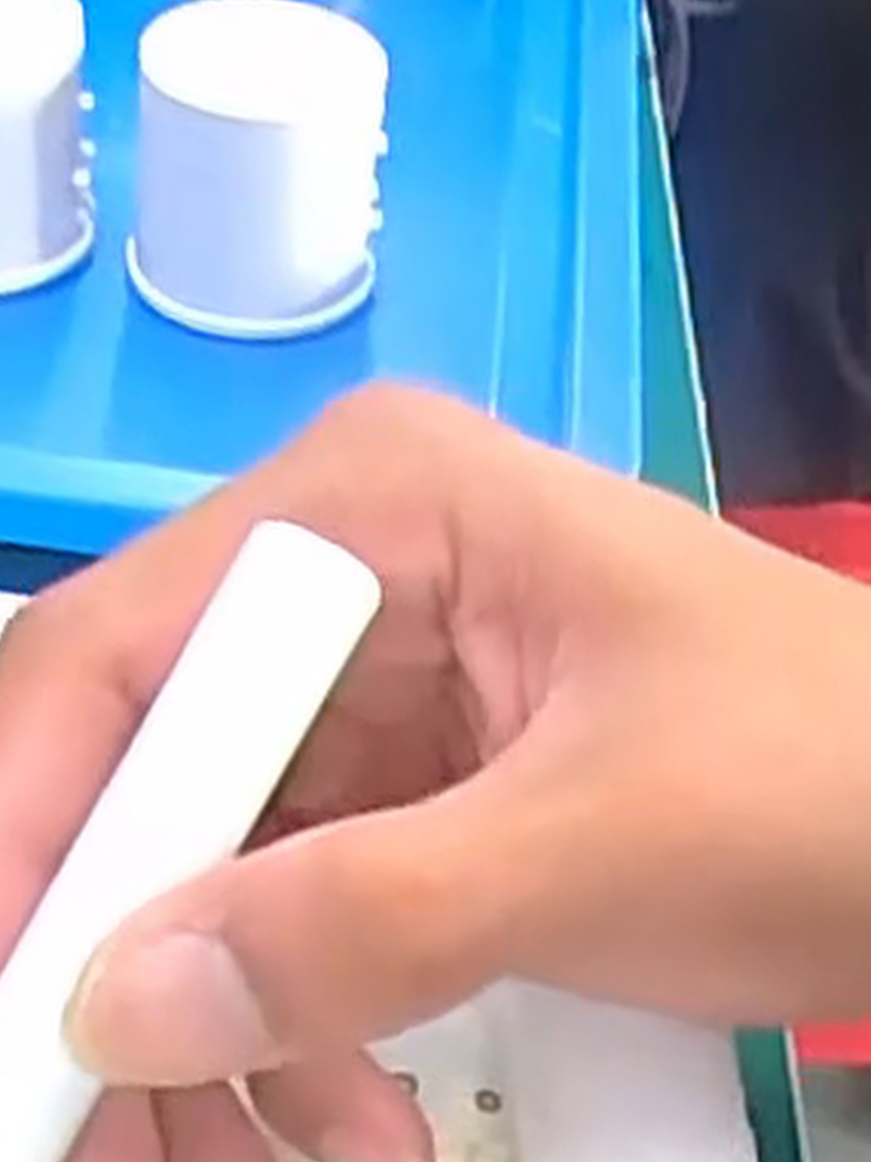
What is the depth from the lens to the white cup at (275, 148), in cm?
41.0
